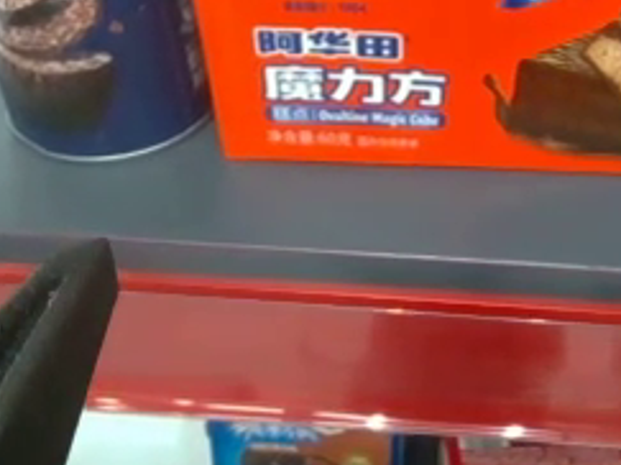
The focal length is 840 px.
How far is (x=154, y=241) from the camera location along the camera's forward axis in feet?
0.77

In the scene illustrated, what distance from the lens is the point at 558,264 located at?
0.719 ft

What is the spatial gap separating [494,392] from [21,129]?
0.534ft

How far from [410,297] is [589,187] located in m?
0.07

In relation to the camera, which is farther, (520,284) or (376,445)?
(376,445)

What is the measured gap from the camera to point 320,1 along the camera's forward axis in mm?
220

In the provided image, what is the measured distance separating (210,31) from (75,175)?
62 mm

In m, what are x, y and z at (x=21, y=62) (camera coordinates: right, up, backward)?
(-0.079, 0.046, -0.244)

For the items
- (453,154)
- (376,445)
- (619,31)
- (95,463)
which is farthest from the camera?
(95,463)

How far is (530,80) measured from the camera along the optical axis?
22.5cm

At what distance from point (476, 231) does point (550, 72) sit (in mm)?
46

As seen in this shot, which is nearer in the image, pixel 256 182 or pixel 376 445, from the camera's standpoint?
pixel 256 182

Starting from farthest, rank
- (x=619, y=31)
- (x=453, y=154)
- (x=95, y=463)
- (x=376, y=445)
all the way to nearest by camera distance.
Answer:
(x=95, y=463) > (x=376, y=445) > (x=453, y=154) > (x=619, y=31)

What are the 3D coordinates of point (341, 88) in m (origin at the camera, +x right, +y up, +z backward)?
(0.009, 0.039, -0.236)

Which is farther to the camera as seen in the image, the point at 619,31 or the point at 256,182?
the point at 256,182

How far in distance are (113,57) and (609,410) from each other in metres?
0.17

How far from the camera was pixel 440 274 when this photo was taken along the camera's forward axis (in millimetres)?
224

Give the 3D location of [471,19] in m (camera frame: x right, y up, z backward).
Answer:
(0.041, 0.053, -0.216)

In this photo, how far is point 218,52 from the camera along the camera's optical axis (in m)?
0.23

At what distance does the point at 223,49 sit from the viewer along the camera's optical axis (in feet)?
0.76

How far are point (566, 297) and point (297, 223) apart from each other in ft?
0.25

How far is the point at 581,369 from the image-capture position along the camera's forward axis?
0.22 meters

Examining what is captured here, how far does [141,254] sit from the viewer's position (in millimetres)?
235
